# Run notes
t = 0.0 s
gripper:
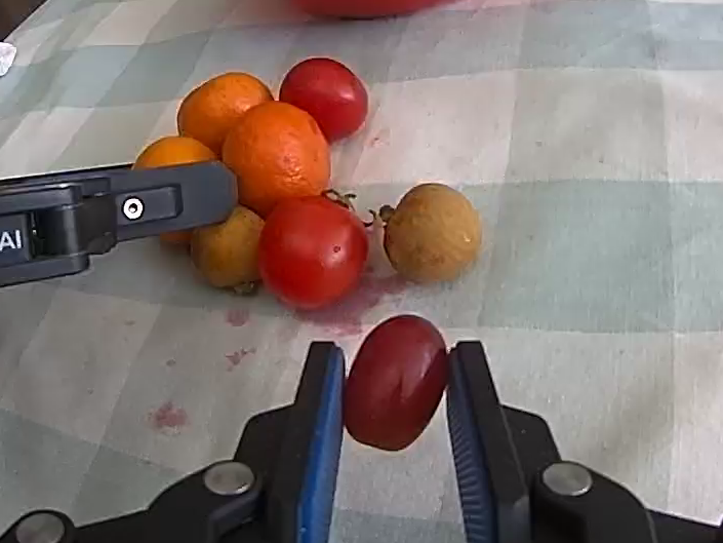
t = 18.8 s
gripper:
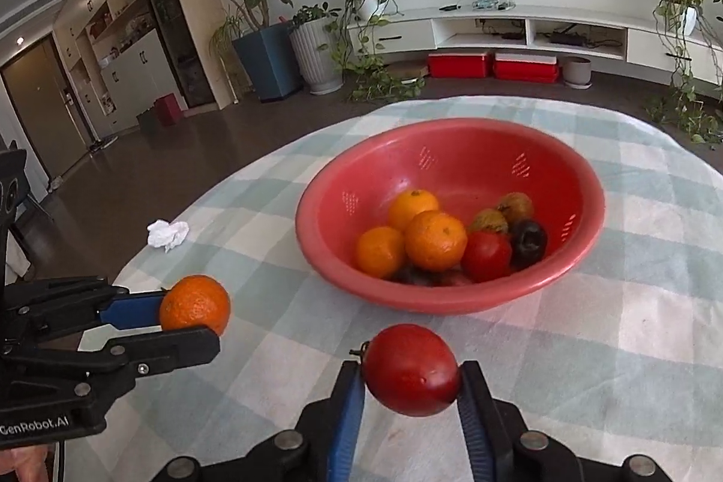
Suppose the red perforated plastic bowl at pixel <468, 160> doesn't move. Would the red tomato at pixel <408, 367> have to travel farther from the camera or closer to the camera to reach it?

farther

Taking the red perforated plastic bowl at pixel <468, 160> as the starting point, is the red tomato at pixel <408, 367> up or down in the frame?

down

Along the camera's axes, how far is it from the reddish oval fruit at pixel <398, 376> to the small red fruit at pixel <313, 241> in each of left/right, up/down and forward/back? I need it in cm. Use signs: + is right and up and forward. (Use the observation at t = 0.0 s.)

[-2.3, 2.2, 5.6]

